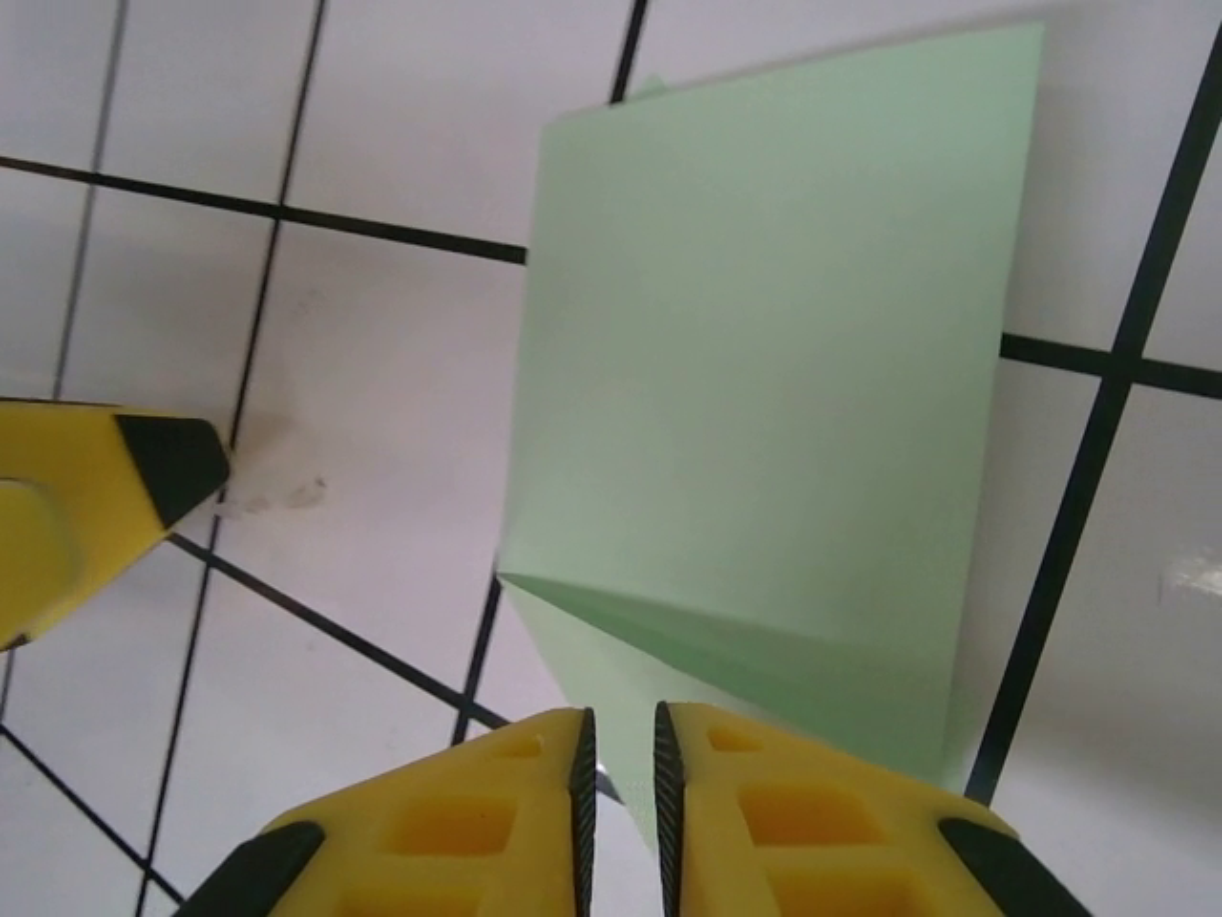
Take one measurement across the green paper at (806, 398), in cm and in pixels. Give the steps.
Real size ≈ 9.2 cm
Opposite edges: (519, 367), (986, 419)
Apparent size = √((986 - 519)² + (419 - 367)²) = 470 px
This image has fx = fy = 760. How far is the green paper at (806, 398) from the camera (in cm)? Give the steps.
Depth = focal length · real size / apparent size = 760 · 9.2 / 470 = 14.9 cm
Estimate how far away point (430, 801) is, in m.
0.070
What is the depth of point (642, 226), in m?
0.151
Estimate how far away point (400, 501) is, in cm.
18.2
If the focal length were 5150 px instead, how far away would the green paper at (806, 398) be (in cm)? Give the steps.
Depth = focal length · real size / apparent size = 5150 · 9.2 / 470 = 100.8 cm
